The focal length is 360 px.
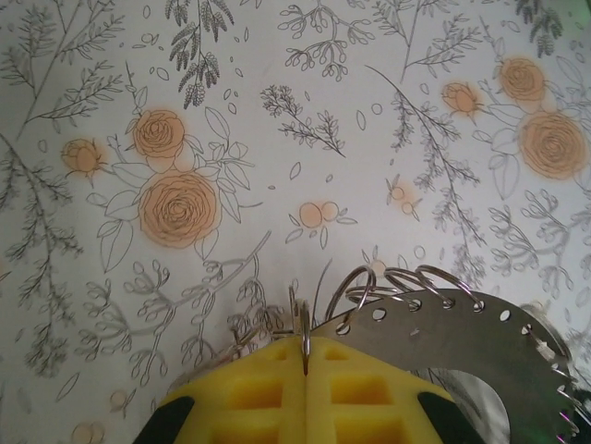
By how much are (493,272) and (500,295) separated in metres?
0.012

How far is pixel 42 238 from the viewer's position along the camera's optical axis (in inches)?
6.73

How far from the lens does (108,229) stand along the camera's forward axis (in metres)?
0.173

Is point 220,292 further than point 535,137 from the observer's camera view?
No

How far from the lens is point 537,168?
19.2cm

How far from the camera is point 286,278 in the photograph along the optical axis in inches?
6.82

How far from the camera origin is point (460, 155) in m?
0.191

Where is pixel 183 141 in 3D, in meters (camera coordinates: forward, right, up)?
(0.184, -0.059, 0.042)

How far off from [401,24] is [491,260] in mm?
140

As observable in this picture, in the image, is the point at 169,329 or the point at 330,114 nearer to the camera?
the point at 169,329

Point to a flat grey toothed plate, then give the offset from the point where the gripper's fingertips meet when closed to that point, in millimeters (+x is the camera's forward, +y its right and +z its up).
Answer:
[462, 331], offset (24, 52, -1)

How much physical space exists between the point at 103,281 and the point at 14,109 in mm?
102

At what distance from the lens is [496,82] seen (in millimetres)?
201

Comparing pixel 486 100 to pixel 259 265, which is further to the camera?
pixel 486 100

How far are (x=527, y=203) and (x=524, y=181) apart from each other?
0.012 m

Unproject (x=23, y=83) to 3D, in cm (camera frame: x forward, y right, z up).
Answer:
(18.6, -14.3, 7.2)

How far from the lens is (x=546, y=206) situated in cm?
18.8

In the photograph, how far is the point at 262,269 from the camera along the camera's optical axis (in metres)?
0.174
